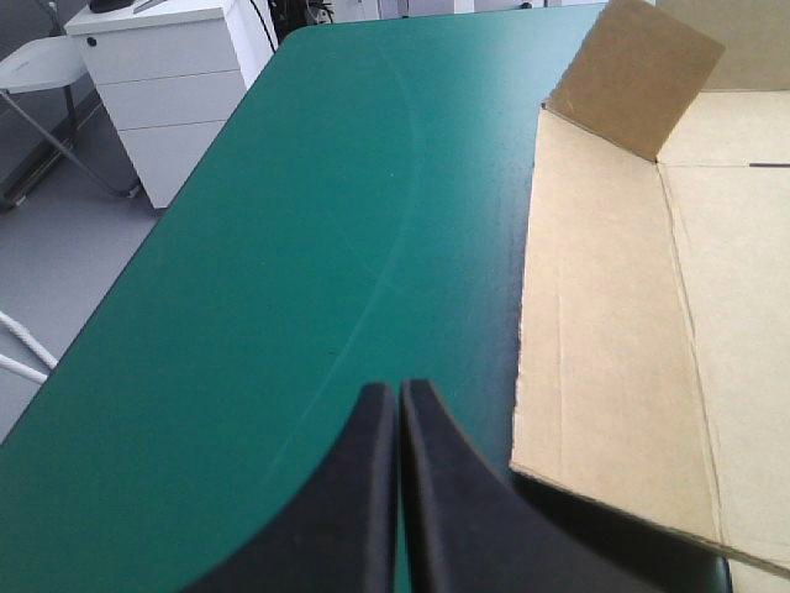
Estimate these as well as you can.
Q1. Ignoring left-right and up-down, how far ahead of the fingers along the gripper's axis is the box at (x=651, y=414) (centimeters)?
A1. 15.1 centimeters.

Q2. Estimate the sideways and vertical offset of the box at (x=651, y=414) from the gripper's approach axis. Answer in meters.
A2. 0.126 meters to the right and 0.101 meters down.

